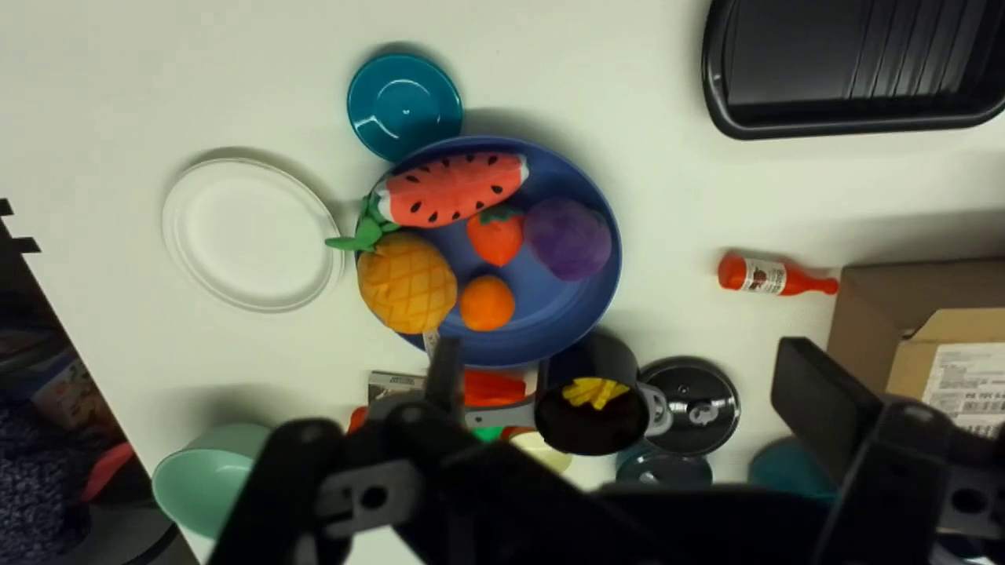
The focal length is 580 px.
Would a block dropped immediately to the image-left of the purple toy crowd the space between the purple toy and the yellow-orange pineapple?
Yes

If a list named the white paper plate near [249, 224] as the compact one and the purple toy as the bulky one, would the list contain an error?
Yes

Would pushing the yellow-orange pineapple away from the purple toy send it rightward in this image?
No

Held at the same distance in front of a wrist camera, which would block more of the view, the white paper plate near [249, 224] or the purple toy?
The white paper plate

